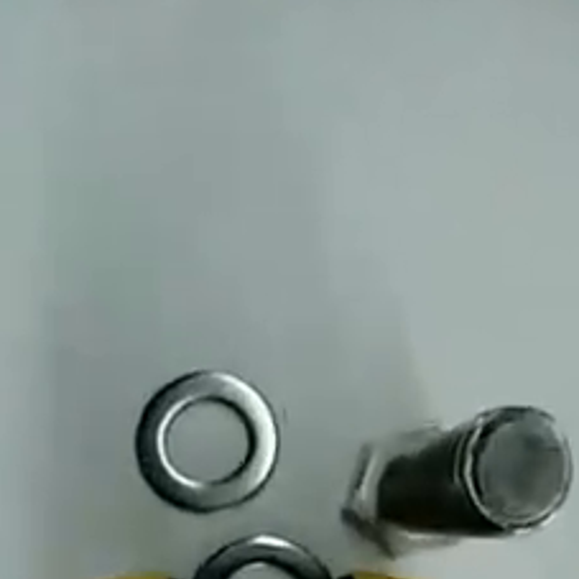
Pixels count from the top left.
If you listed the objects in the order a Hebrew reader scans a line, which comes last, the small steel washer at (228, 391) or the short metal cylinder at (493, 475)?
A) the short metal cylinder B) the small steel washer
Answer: B)
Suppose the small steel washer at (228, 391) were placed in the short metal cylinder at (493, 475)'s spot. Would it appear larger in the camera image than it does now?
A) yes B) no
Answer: A)
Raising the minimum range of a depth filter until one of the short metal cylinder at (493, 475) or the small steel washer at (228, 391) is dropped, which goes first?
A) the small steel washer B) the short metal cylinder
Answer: B)
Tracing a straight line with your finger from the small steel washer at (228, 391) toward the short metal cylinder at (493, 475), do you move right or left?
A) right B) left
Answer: A)
